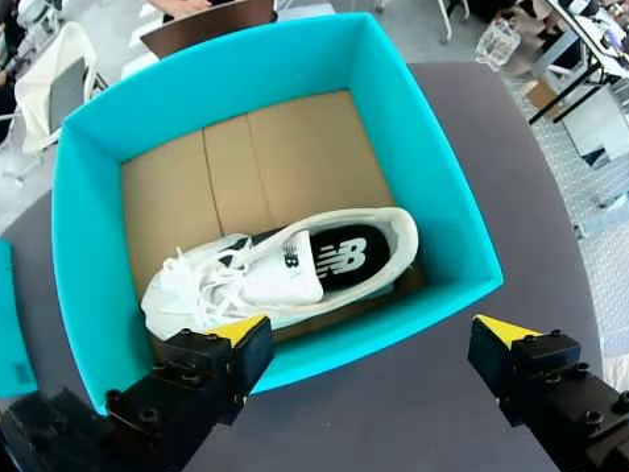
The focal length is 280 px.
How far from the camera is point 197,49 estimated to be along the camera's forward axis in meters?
0.211

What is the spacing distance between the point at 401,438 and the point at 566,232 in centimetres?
42.0

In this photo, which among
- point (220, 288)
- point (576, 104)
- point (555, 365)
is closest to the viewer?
point (555, 365)

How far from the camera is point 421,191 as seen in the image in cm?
25.4

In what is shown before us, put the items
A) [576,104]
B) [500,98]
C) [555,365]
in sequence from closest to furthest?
[555,365]
[500,98]
[576,104]

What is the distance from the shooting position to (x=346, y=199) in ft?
1.066

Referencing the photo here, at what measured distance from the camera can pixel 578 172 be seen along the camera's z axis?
1.188 meters

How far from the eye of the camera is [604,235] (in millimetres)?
1106

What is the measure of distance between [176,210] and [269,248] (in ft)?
0.587

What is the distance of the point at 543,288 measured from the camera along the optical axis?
308 millimetres

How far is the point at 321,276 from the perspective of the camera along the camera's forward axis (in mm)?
267

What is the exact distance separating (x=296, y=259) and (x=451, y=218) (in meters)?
0.134

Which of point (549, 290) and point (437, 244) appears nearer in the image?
point (437, 244)

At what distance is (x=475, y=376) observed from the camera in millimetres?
287

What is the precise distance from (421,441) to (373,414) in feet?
0.275

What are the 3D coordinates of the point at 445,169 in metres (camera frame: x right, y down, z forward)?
(0.104, -0.054, 0.201)

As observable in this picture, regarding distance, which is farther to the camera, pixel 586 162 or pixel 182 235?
pixel 586 162

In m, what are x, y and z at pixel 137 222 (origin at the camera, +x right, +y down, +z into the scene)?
(-0.238, -0.014, 0.316)

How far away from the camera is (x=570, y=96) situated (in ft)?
3.406

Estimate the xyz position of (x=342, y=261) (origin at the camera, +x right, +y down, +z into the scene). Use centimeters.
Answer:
(2.7, 2.5, 26.9)

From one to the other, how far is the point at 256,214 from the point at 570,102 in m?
2.032

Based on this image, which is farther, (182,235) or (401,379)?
(182,235)

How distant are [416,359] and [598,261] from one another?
6.038 feet
